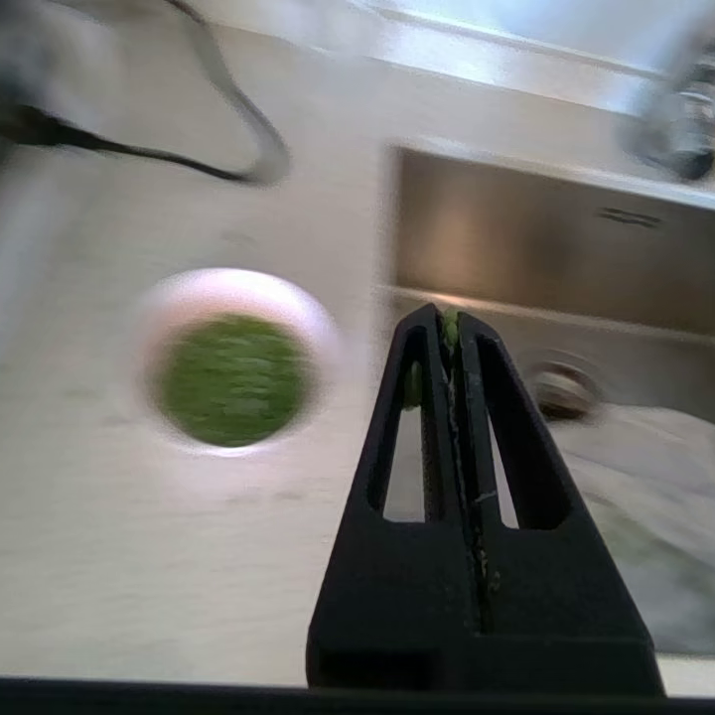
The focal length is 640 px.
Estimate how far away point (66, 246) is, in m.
0.468
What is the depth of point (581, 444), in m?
0.689
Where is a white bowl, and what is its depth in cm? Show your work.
Location: (197, 296)
Opposite edges: (137, 359), (335, 365)
Apparent span = sqrt((335 - 137)^2 + (365 - 359)^2) = 198 px
Physical span: about 13.3 cm
Distance from the camera = focal length * physical span / apparent span = 640 * 13.3 / 198 = 43.0 cm
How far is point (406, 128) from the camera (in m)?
0.594
